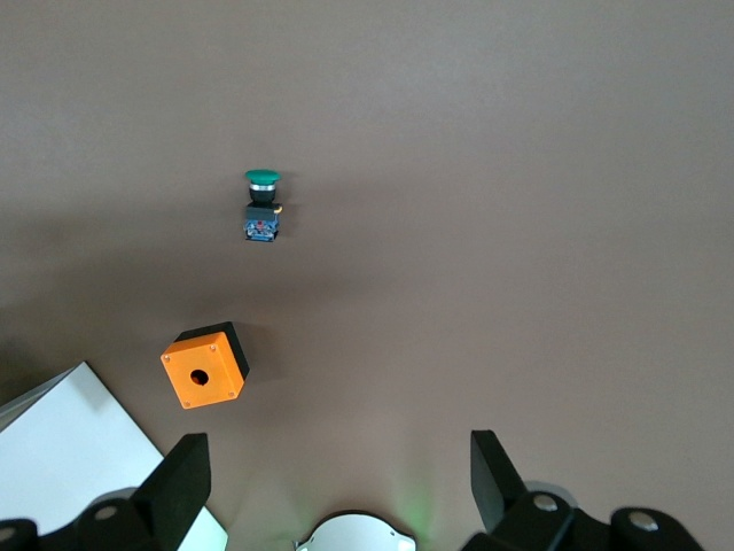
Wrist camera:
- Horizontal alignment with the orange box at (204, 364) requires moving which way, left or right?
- left
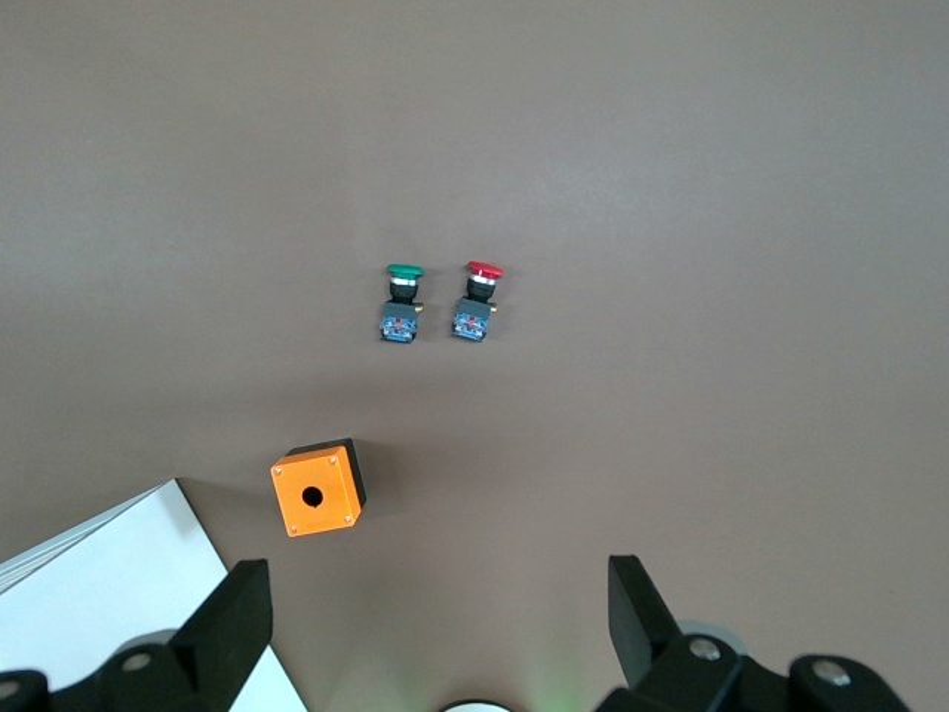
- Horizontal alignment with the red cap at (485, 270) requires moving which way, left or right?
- right
